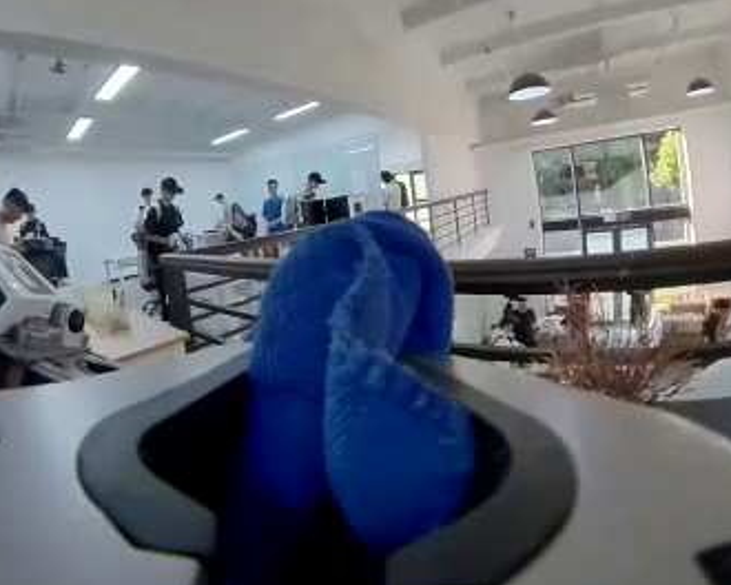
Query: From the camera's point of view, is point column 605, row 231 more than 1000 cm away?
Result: no
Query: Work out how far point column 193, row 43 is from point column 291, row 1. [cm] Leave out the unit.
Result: 119
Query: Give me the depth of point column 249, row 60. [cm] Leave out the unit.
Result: 188
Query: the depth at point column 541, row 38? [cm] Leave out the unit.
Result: 371
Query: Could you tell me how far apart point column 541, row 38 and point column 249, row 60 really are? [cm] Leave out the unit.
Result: 445
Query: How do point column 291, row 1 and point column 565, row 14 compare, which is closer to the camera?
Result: point column 291, row 1
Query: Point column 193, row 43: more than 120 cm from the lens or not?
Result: yes
